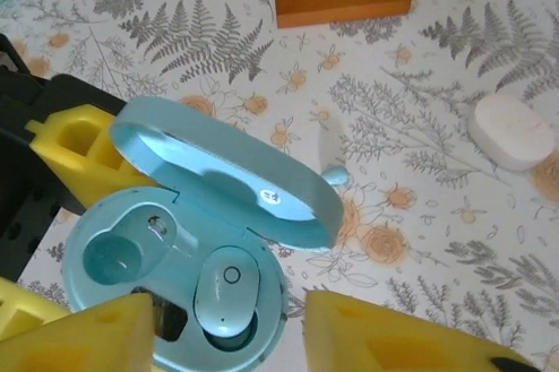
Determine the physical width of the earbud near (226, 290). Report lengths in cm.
1.5 centimetres
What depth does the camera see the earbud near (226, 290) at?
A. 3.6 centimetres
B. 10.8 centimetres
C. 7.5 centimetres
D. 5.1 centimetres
B
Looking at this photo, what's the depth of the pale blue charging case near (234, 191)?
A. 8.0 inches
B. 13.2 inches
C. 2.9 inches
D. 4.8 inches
D
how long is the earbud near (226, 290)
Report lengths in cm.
2.2 centimetres
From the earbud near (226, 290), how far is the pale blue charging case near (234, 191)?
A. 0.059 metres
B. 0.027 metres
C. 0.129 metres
B
